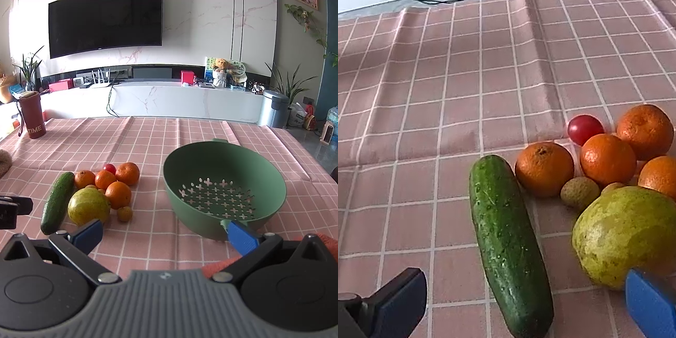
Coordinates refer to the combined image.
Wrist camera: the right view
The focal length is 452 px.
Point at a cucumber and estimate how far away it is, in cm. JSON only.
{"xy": [510, 244], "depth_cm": 26.9}
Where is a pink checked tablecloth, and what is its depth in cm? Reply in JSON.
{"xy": [415, 102], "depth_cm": 44.8}
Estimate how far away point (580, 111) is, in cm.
40.8
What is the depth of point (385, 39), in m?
0.562
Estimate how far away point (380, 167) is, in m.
0.380
